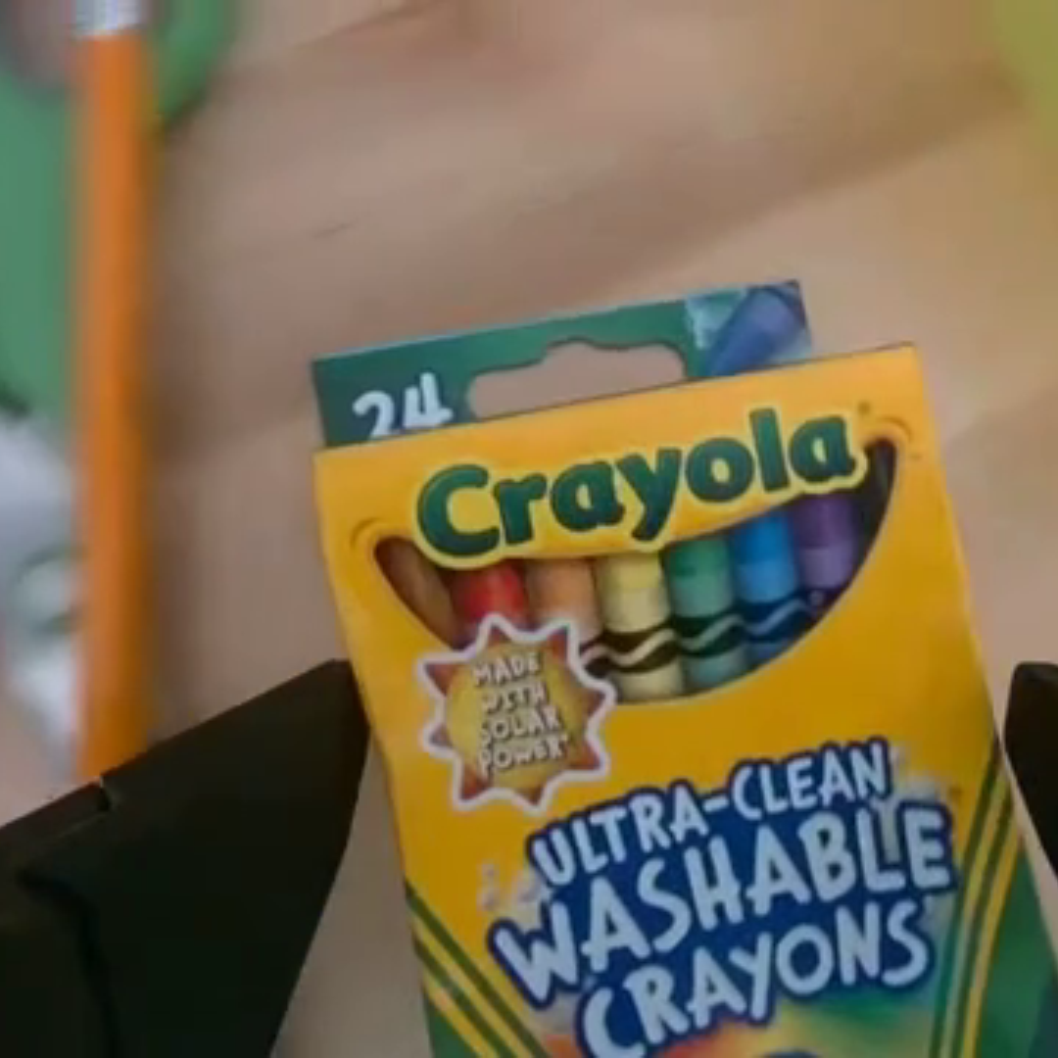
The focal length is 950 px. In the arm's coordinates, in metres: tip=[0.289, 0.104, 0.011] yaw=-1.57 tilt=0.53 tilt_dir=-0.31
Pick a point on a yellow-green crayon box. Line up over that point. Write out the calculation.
Yellow-green crayon box: pixel (718, 868)
Going straight down, the gripper lands at: (701, 695)
Error right in the image ≈ 0.000 m
Error up in the image ≈ -0.018 m
Image right, in the arm's axes = (cos(yaw), sin(yaw)) = (cos(-1.57), sin(-1.57)) = (0.001, -1.000)
Image up, in the arm's axes = (-sin(yaw), cos(yaw)) = (1.000, 0.001)
Move = error right × image right + error up × image up = 0.000 × (0.001, -1.000) + (-0.018) × (1.000, 0.001) = (-0.018, 0.000) m
New position = tip + move = (0.289, 0.104) + (-0.018, 0.000) = (0.271, 0.104) m
Length of the move = √((-0.018)² + 0.000²) = 0.018 m
Lined up to begin with (within 0.02 m)? 0.018 < 0.02, so yes
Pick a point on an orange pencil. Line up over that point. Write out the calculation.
Orange pencil: pixel (110, 612)
Going straight down, the gripper lands at: (701, 695)
Error right in the image ≈ -0.073 m
Error up in the image ≈ 0.010 m
Image right, in the arm's axes = (cos(yaw), sin(yaw)) = (cos(-1.57), sin(-1.57)) = (0.001, -1.000)
Image up, in the arm's axes = (-sin(yaw), cos(yaw)) = (1.000, 0.001)
Move = error right × image right + error up × image up = -0.073 × (0.001, -1.000) + 0.010 × (1.000, 0.001) = (0.010, 0.073) m
New position = tip + move = (0.289, 0.104) + (0.010, 0.073) = (0.299, 0.177) m
Length of the move = √(0.010² + 0.073²) = 0.074 m
Lined up to begin with (within 0.02 m)? 0.074 ≥ 0.02, so no
